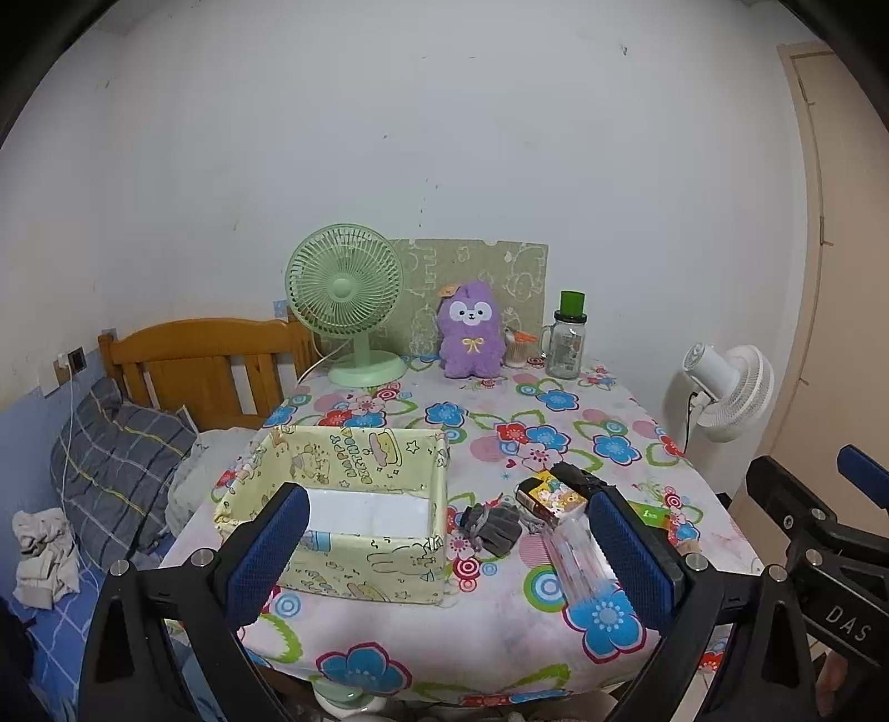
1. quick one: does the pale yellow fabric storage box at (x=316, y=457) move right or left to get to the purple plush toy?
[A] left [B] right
B
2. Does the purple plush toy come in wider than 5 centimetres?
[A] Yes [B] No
A
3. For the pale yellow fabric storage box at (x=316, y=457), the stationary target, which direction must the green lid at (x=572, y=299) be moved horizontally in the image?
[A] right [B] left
B
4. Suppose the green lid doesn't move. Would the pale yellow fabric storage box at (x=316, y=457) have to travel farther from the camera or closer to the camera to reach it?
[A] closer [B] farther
B
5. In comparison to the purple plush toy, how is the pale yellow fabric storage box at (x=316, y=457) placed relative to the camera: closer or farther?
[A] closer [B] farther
A
